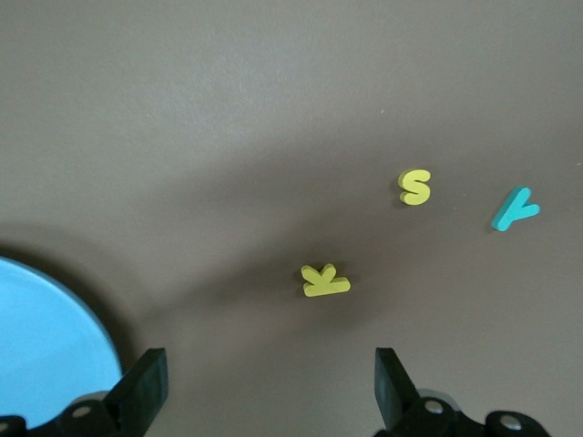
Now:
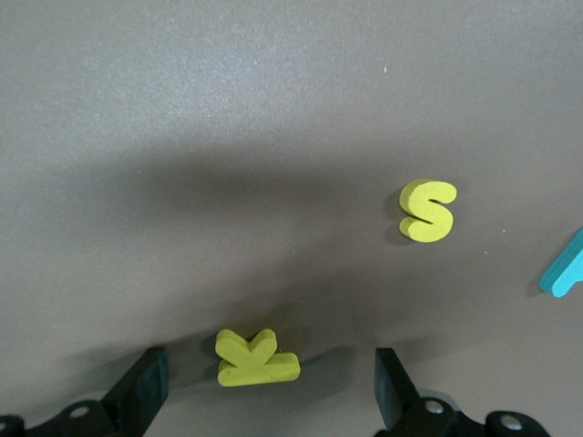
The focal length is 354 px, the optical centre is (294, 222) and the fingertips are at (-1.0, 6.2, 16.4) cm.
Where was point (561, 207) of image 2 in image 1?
[500, 175]
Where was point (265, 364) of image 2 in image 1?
[330, 282]
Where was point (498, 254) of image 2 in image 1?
[463, 208]
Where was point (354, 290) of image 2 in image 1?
[376, 237]
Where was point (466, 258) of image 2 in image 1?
[442, 212]
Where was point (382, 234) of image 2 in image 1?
[390, 203]
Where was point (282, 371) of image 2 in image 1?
[340, 286]
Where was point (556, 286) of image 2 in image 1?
[500, 224]
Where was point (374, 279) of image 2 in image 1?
[388, 230]
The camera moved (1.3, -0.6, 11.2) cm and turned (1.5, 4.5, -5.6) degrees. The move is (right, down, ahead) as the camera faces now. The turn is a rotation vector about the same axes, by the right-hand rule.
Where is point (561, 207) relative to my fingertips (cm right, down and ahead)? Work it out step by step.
Same point in image 1: (500, 175)
Lens distortion: small
Corrected for the turn = (500, 175) rotated by (-1.5, -4.5, 5.6) degrees = (467, 204)
Shift in x = 467 - 561 = -94 px
Pixels from centre = 467 - 294 = 173 px
Depth = (focal length * move right - pixels from centre * move ahead) / shift = (354 * 1.3 - 173 * 11.2) / (-94) = (460.2 - 1937.6) / (-94) = -1477.4 / (-94) = 15.7 cm
Right of the camera ≈ 12.0 cm
Down from the camera ≈ -0.7 cm
Offset = (right, down, depth) - fingertips = (12.0, -0.7, 15.7) - (-1.0, 6.2, 16.4) = (13.0, -6.9, -0.7) cm
Between the fingers? no
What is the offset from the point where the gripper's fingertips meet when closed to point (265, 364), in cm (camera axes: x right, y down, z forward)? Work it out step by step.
Same point in image 1: (330, 282)
Lens distortion: small
Corrected for the turn = (330, 282) rotated by (-1.5, -4.5, 5.6) degrees = (296, 293)
Shift in y = 293 - 364 = -71 px
Pixels from centre = 293 - 222 = 71 px
Depth = (focal length * move down - pixels from centre * move ahead) / shift = (354 * (-0.6) - 71 * 11.2) / (-71) = (-212.4 - 795.2) / (-71) = -1007.6 / (-71) = 14.2 cm
Right of the camera = (x - centre x) * depth / focal length = (265 - 294) * 14.2 / 354 = -1.2 cm
Down from the camera = (y - centre y) * depth / focal length = (364 - 222) * 14.2 / 354 = 5.7 cm
Offset = (right, down, depth) - fingertips = (-1.2, 5.7, 14.2) - (-1.0, 6.2, 16.4) = (-0.2, -0.5, -2.2) cm
Between the fingers? yes
